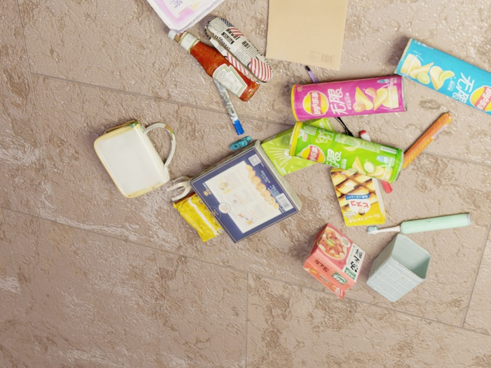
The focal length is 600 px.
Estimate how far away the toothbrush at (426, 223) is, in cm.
125.4
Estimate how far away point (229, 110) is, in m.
1.247
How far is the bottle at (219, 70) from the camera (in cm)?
119.3
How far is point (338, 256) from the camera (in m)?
1.276
